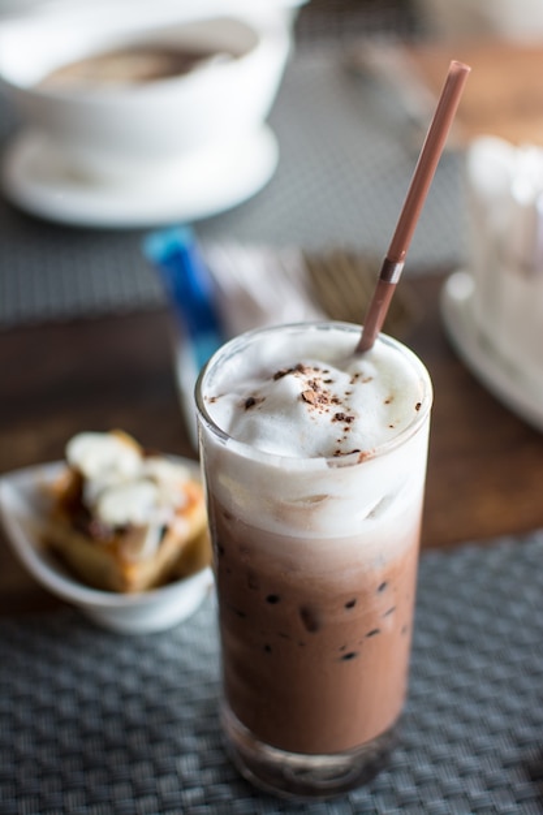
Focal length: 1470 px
how long the glass rim @ x=311, y=461 in real life
Report lengths in cm.
around 6.8 centimeters

How long is it, the base of glass @ x=304, y=766, in cm?
around 5.1 centimeters

Does the tall glass of iced chocolate @ x=314, y=546 measure wider than 10 centimeters across?
no

What depth would a depth sensor at the camera report for the brown striped straw @ x=414, y=203, in cm?
around 42.1 centimeters

Need the tall glass of iced chocolate @ x=314, y=546's length. Report lengths in cm.
around 14.5 centimeters

Please compute the straight-line distance between the base of glass @ x=304, y=766 and the brown striped straw @ x=414, y=203. Report lengths in cm.
around 19.2 centimeters

Please tell me how long the whipped cream foam @ x=314, y=396 is. Report lengths in cm.
around 6.6 centimeters

